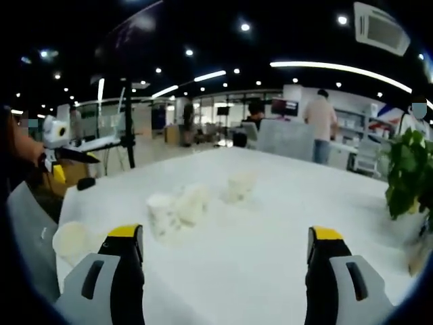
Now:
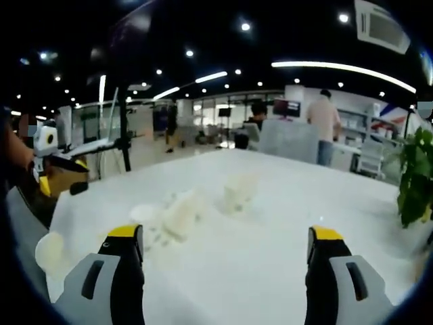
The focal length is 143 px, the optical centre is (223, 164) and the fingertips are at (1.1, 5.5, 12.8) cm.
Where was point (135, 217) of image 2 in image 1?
[145, 210]
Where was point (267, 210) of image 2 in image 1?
[267, 203]
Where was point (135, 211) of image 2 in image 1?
[145, 204]
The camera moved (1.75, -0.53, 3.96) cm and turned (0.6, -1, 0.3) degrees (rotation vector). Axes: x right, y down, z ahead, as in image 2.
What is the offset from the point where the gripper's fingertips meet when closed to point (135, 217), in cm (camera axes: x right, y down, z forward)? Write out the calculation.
Match in image 1: (145, 210)
Lens distortion: too large to triangulate
Depth by eye ≈ 17.6 cm
Right of the camera ≈ -13.3 cm
Down from the camera ≈ 8.0 cm
From the fingertips = (right, down, depth) − fingertips = (-13.3, 8.0, 17.6) − (1.1, 5.5, 12.8) = (-14.4, 2.5, 4.8) cm
Would the fingertips close on that exact spot? no
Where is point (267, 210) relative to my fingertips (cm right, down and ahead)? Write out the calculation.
Match in image 1: (267, 203)
Lens distortion: small
With the camera's turn undone = (267, 203) rotated by (-0.6, 1, -0.3) degrees = (270, 205)
Parallax in y = 205 − 210 = -5 px, too small to triangulate
Depth by eye ≈ 35.1 cm
Right of the camera ≈ 11.6 cm
Down from the camera ≈ 12.0 cm
From the fingertips = (right, down, depth) − fingertips = (11.6, 12.0, 35.1) − (1.1, 5.5, 12.8) = (10.5, 6.5, 22.3) cm
Would the fingertips close on that exact spot? no
